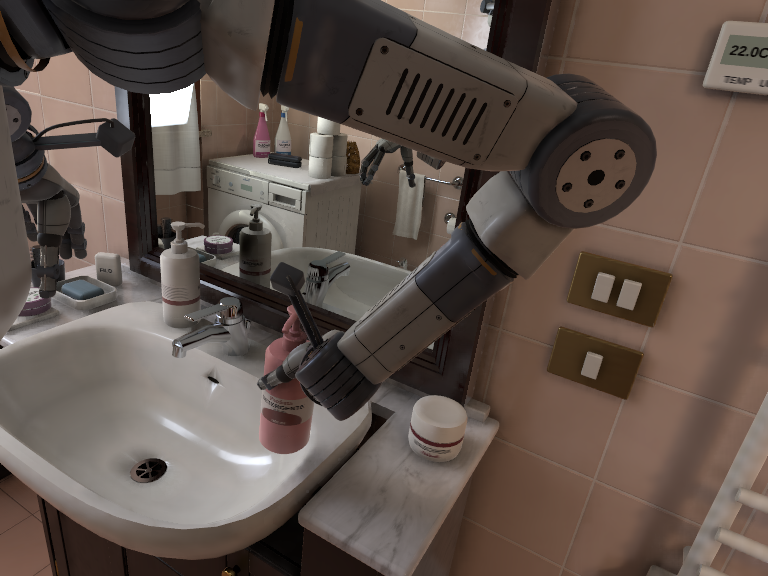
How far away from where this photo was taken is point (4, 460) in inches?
26.17

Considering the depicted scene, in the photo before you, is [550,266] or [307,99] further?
[550,266]

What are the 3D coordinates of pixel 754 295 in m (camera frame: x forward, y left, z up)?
(0.645, -0.461, -0.009)

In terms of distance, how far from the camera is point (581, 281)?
0.736 meters

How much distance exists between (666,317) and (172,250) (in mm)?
814

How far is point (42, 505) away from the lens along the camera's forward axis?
3.913 feet

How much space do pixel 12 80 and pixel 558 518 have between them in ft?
3.054

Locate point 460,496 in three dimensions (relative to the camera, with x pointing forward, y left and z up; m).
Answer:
(0.892, -0.132, -0.359)

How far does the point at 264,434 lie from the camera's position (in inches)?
26.40

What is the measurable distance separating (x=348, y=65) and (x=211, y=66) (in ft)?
0.253

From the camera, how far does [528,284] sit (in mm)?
785

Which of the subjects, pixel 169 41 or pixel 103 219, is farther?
pixel 103 219

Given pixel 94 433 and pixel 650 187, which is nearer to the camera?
pixel 650 187

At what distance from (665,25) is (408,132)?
50.0cm

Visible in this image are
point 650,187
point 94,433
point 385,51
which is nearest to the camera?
point 385,51

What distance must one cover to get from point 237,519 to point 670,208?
657mm

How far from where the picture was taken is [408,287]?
1.287 ft

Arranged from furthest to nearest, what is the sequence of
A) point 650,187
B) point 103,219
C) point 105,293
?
point 103,219, point 105,293, point 650,187

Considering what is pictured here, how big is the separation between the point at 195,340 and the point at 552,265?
565mm

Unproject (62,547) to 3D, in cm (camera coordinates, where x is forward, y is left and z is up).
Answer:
(121.4, 75.3, -60.8)

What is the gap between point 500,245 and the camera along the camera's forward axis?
0.353 metres

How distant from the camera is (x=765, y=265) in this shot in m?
0.631

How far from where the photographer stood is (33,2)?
233mm
